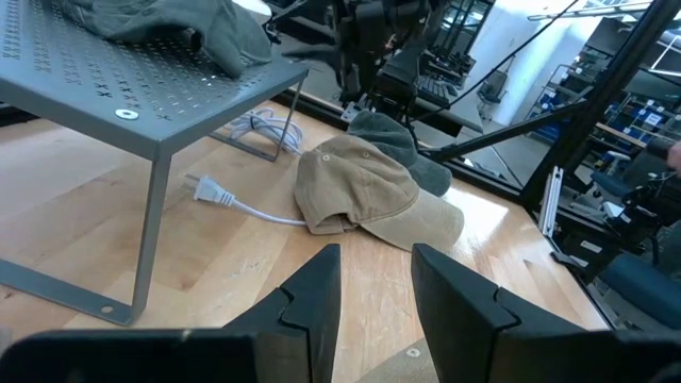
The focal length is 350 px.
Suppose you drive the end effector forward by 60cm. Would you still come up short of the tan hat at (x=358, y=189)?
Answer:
nope
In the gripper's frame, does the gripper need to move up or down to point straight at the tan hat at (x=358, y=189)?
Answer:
down
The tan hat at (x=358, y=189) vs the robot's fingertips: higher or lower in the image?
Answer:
higher
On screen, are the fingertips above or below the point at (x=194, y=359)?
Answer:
above
